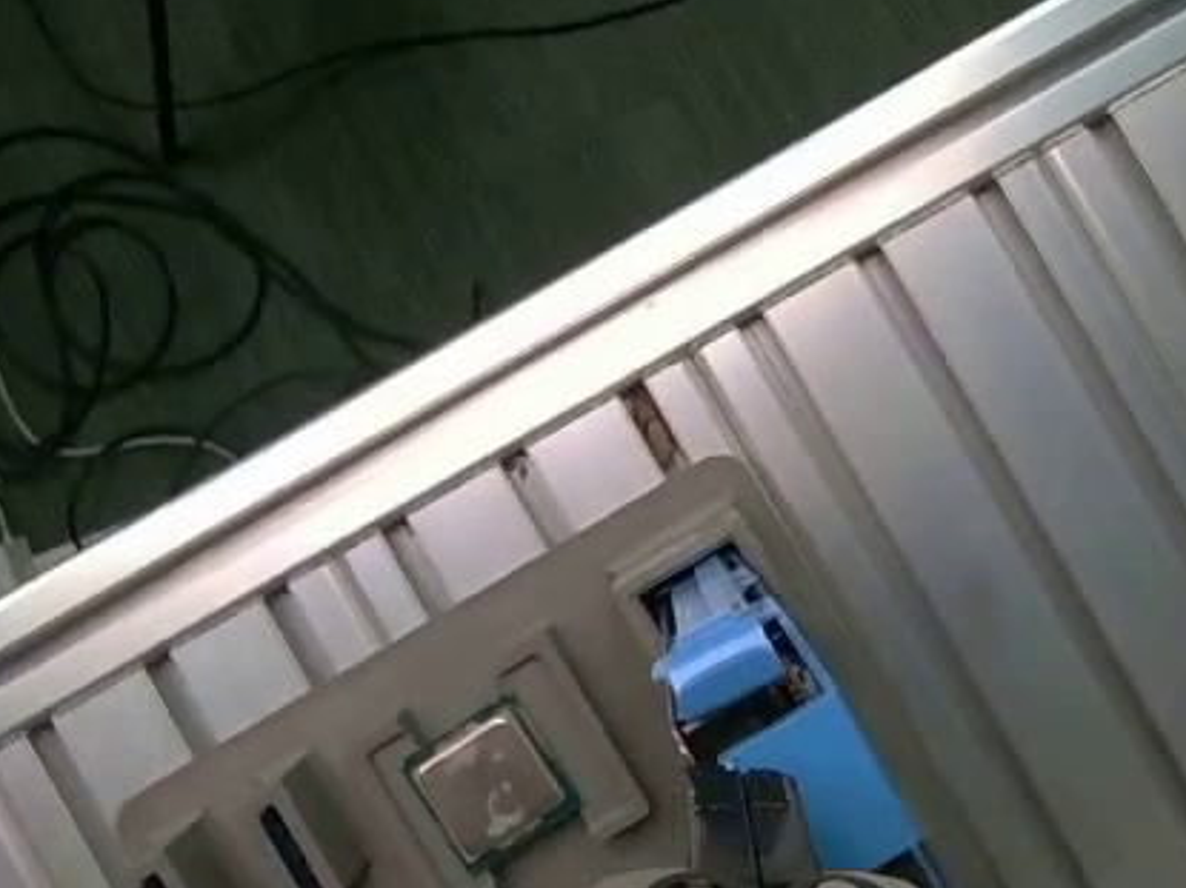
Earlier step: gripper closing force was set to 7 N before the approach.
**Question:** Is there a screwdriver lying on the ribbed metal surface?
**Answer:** No, none in view.

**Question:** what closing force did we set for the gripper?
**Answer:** 7 N

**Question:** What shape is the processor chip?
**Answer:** It's roughly square with slightly rounded corners on its metal lid.

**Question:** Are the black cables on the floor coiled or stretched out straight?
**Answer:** They're mostly lying in loose coils.

**Question:** How wide is the processor chip at pixel 484,778, for grasping purposes in centimeters?
**Answer:** 3.5

